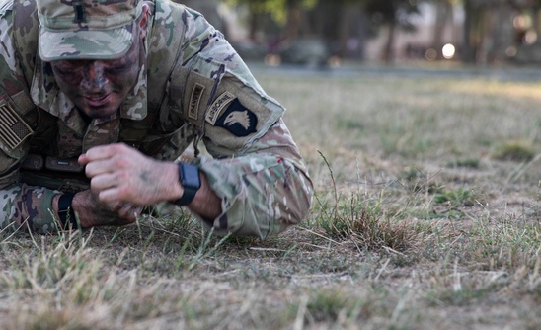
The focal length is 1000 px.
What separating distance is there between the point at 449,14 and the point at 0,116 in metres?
43.3

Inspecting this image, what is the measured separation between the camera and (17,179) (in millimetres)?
3376

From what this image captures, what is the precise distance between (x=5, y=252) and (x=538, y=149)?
3.86m

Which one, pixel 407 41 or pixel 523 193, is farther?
pixel 407 41

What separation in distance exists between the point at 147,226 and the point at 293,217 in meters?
0.63

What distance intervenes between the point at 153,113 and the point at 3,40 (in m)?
0.54

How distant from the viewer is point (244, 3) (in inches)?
1468

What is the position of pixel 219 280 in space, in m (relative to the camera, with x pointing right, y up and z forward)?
(-0.14, -0.33, 2.83)

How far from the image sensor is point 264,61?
25338 millimetres

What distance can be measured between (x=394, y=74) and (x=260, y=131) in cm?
1499

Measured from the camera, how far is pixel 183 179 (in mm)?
2837

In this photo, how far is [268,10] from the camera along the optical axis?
1612 inches

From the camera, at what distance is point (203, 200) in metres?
2.90

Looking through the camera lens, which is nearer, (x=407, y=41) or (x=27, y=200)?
(x=27, y=200)

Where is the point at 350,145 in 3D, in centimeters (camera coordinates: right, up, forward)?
(49, 12, 612)

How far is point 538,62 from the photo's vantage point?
27514 mm

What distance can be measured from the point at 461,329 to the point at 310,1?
33.4m

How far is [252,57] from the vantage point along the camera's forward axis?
25.0 meters

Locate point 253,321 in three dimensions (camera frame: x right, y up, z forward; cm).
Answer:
(-4, -38, 241)

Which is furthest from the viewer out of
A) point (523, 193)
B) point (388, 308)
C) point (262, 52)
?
point (262, 52)

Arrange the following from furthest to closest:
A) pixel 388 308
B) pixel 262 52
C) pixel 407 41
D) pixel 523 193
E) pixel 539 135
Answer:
pixel 407 41, pixel 262 52, pixel 539 135, pixel 523 193, pixel 388 308

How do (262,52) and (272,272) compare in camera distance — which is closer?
(272,272)

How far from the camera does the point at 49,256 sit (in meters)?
2.86
